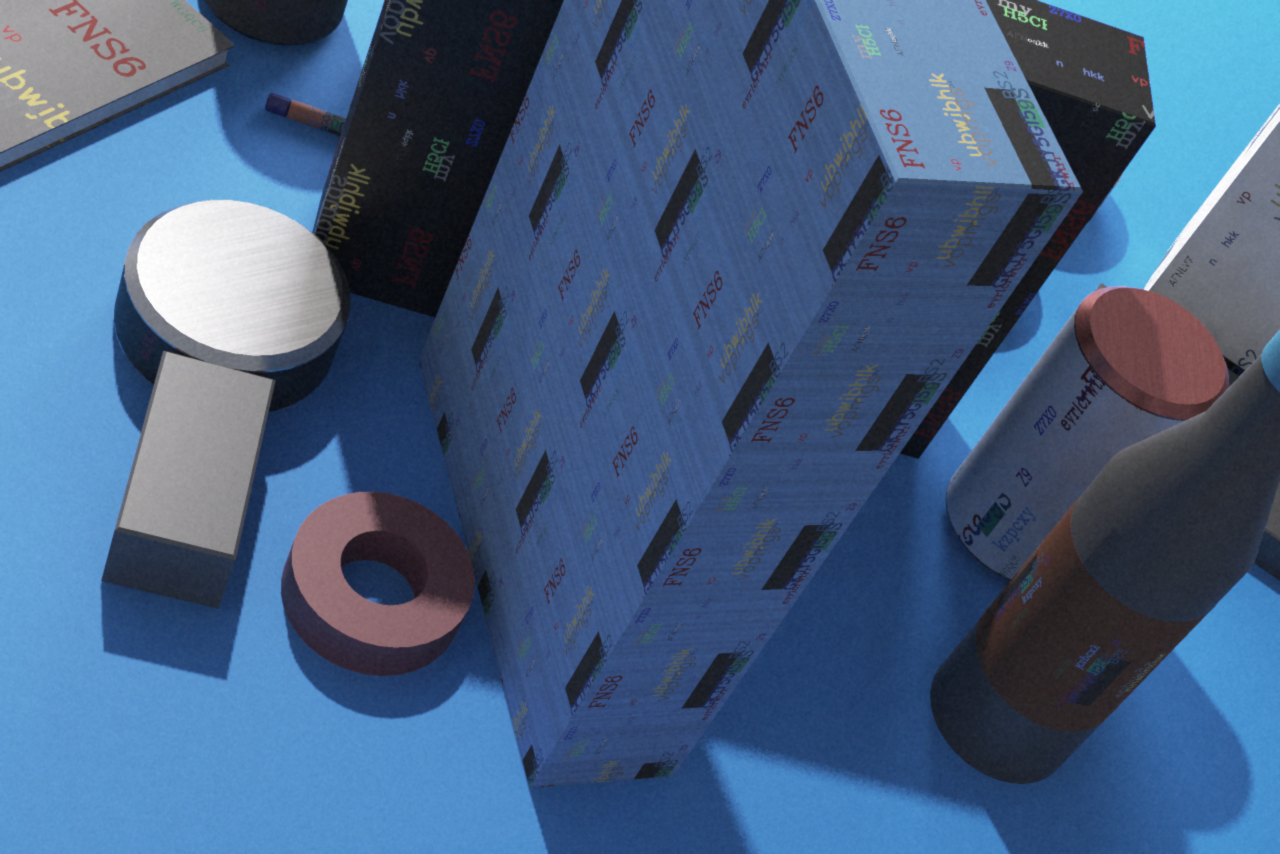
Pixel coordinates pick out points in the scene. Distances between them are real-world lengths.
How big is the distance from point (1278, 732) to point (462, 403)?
14.43 inches

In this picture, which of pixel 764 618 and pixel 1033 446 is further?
pixel 1033 446

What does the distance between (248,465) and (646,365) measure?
17.1 cm

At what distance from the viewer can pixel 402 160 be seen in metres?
0.798

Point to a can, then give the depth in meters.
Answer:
(1081, 418), 0.808 meters

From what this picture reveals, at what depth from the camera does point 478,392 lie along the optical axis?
78.2 centimetres

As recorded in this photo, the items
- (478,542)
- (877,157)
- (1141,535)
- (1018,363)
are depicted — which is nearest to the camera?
(877,157)

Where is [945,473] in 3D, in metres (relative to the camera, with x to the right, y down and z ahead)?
(0.131, 0.020, 0.905)

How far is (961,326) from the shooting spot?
57.6 cm

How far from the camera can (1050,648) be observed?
2.485 feet

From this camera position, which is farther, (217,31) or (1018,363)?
(1018,363)

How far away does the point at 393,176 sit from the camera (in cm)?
80.4

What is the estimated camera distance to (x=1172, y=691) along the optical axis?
34.30 inches

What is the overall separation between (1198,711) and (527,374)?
328mm

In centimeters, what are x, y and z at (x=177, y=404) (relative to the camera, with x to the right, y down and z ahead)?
(-16.4, -0.8, 74.9)

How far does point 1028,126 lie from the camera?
549 millimetres

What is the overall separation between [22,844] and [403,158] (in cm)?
28.7

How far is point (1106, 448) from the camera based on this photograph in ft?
2.656
